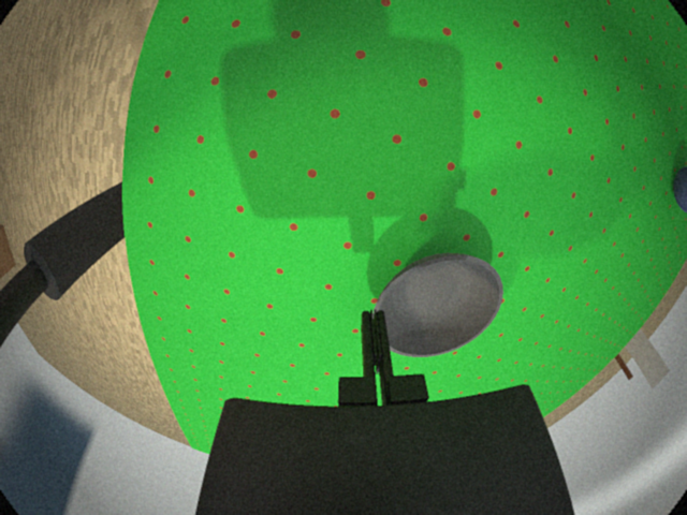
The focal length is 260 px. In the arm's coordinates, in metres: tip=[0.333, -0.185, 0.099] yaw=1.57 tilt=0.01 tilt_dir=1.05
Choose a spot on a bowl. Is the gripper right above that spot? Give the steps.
Bowl: at (439, 304)
Spot straight below the gripper: (367, 276)
Error right in the image ≈ 0.056 m
Error up in the image ≈ -0.025 m
Image right, in the arm's axes = (cos(yaw), sin(yaw)) = (cos(1.57), sin(1.57)) = (0.001, 1.000)
Image up, in the arm's axes = (-sin(yaw), cos(yaw)) = (-1.000, 0.001)
Move = error right × image right + error up × image up = 0.056 × (0.001, 1.000) + (-0.025) × (-1.000, 0.001) = (0.025, 0.056) m
Goal = tip + move = (0.333, -0.185) + (0.025, 0.056) = (0.358, -0.129) m
Distance to move = √(0.025² + 0.056²) = 0.061 m
Lined up (within 0.02 m)? 0.061 ≥ 0.02, so no
